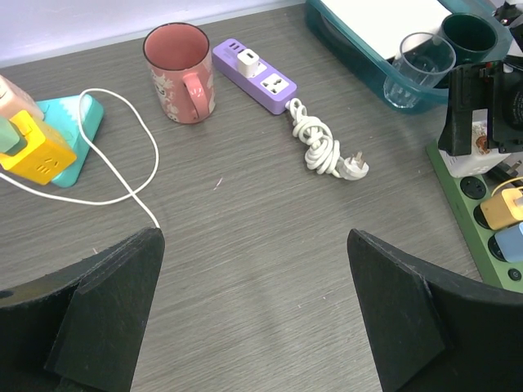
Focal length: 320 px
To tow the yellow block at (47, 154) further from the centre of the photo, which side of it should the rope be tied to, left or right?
left
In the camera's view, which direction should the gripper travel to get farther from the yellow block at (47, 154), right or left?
right
